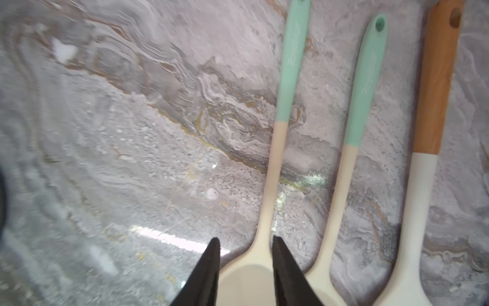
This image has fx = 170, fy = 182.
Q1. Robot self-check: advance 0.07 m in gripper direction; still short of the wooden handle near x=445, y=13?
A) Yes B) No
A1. A) Yes

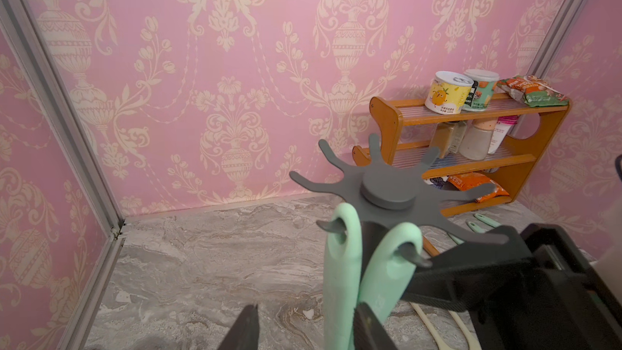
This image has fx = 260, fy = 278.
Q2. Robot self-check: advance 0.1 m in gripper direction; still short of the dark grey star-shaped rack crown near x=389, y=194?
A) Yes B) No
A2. B) No

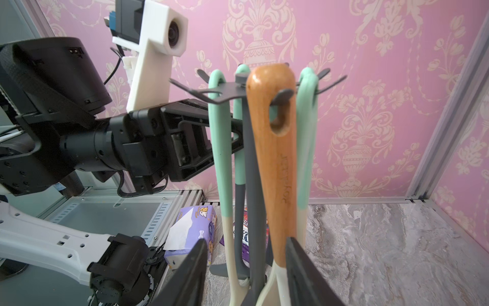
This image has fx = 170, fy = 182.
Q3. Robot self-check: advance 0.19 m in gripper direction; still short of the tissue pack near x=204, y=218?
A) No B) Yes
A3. B) Yes

